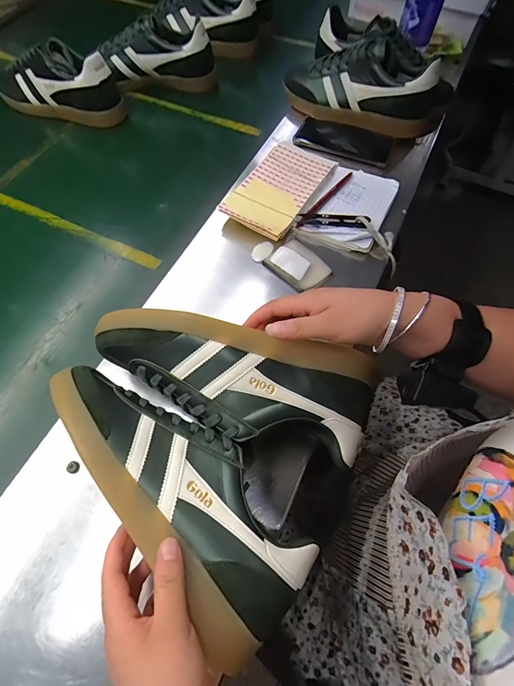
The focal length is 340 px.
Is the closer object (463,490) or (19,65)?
(463,490)

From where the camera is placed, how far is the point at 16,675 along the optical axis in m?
0.285

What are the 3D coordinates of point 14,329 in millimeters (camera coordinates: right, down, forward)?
(-333, -19, 472)

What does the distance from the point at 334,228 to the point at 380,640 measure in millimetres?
472

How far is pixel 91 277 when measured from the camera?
0.504 meters

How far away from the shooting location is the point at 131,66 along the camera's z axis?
67.3 centimetres

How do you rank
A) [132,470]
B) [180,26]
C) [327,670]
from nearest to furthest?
[132,470] < [327,670] < [180,26]

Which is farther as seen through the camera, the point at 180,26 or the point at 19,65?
the point at 180,26

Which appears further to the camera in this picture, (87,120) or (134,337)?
(87,120)

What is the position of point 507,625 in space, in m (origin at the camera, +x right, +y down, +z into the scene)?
(0.124, 0.140, 0.170)

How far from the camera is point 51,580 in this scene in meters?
0.314

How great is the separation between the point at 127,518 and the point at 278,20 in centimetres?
134.0

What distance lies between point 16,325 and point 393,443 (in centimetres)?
54.4

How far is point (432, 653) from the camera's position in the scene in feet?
0.616

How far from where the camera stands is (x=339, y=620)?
386 mm

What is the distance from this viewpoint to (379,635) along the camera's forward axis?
0.328 m

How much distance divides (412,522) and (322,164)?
512 mm

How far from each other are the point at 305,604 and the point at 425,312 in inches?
14.77

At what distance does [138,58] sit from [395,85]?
48.4cm

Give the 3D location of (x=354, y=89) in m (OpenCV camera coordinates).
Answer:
(0.161, -0.419, 0.568)

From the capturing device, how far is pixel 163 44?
0.652m

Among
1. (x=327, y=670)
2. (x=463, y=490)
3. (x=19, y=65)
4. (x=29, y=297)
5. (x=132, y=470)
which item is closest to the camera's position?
(x=463, y=490)

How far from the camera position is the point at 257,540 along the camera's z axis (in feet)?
0.869
